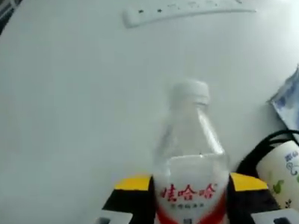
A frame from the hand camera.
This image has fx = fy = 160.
From where the picture was taken, the paper cup at (296, 180) is about 7 cm away.
In camera coordinates, the white power strip at (187, 10) has a depth of 24 cm.
The paper cup at (296, 180) lies at a distance from the spot at pixel (84, 97) of about 23 cm.
The camera is separated from the spot at pixel (92, 176) by 15 cm.
The estimated depth of the spot at pixel (134, 3) from the camera is 26 cm.
The spot at pixel (108, 31) has a depth from the camera of 23 cm.
